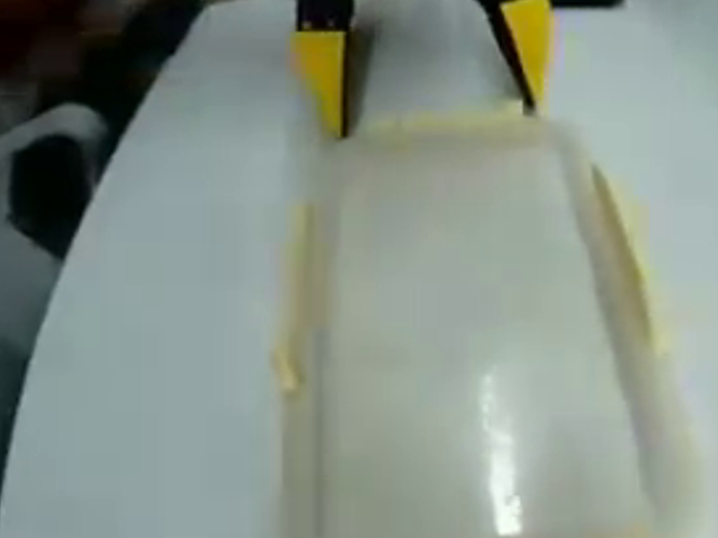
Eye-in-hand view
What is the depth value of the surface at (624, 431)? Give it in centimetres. 14.4 centimetres
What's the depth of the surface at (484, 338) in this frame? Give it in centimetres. 17.4 centimetres
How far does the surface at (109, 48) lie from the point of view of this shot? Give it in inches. 23.4 inches
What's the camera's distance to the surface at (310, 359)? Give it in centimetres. 18.2 centimetres
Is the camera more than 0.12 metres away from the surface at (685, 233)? yep
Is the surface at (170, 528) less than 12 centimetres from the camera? nope
